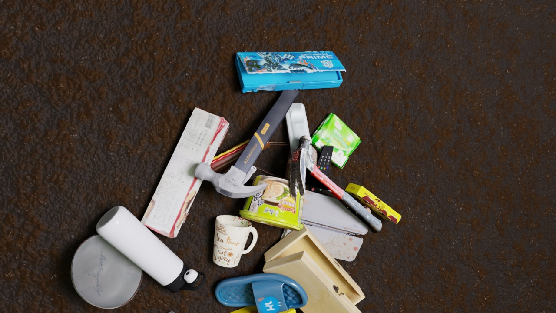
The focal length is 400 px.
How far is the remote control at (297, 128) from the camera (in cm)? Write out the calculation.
Edges: (291, 104), (297, 146)
Actual size parallel to the image plane ≈ 10.1 cm
Size in the image = √((297 − 291)² + (146 − 104)²) = 42 px
Depth = focal length × actual size / size in the image = 400 × 10.1 / 42 = 96.2 cm
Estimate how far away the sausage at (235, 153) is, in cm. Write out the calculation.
Edges: (213, 170), (268, 142)
Actual size parallel to the image plane ≈ 13.8 cm
Size in the image = √((268 − 213)² + (170 − 142)²) = 62 px
Depth = focal length × actual size / size in the image = 400 × 13.8 / 62 = 89.0 cm
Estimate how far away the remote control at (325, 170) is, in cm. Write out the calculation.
Edges: (325, 145), (318, 192)
Actual size parallel to the image plane ≈ 11.7 cm
Size in the image = √((325 − 318)² + (192 − 145)²) = 48 px
Depth = focal length × actual size / size in the image = 400 × 11.7 / 48 = 97.5 cm
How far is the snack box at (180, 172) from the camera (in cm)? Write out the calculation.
Edges: (212, 113), (156, 232)
Actual size parallel to the image plane ≈ 28.1 cm
Size in the image = √((212 − 156)² + (232 − 113)²) = 132 px
Depth = focal length × actual size / size in the image = 400 × 28.1 / 132 = 85.2 cm
